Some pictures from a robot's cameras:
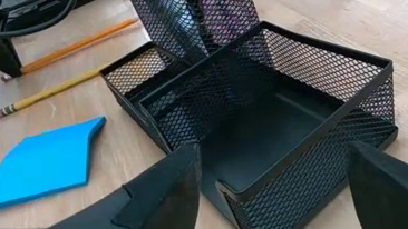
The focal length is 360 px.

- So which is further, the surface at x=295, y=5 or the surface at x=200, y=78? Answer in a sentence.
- Measured from the camera, the farther of the surface at x=295, y=5 and the surface at x=200, y=78 is the surface at x=295, y=5.
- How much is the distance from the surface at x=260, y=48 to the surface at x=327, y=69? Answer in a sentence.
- From the surface at x=260, y=48 to the surface at x=327, y=69 it is 0.05 m.
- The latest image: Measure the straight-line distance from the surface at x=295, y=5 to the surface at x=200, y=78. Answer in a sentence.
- The surface at x=200, y=78 lies at a distance from the surface at x=295, y=5 of about 0.18 m.
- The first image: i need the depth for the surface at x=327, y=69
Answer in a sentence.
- The distance between the lens and the surface at x=327, y=69 is 0.21 m.
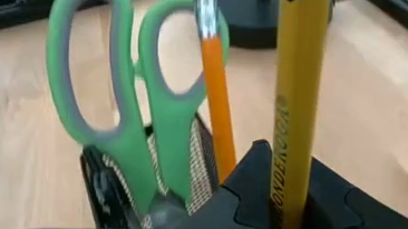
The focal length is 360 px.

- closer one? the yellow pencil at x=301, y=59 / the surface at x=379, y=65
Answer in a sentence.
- Out of the yellow pencil at x=301, y=59 and the surface at x=379, y=65, closest to the camera is the yellow pencil at x=301, y=59.
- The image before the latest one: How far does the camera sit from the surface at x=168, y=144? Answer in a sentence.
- The distance between the lens and the surface at x=168, y=144 is 0.23 m.
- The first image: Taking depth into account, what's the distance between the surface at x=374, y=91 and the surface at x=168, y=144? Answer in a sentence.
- The distance of the surface at x=374, y=91 from the surface at x=168, y=144 is about 0.12 m.
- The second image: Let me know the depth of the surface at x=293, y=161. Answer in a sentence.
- The surface at x=293, y=161 sits 0.07 m from the camera.
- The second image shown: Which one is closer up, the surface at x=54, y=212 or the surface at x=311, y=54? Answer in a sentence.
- Out of the surface at x=54, y=212 and the surface at x=311, y=54, closest to the camera is the surface at x=311, y=54.
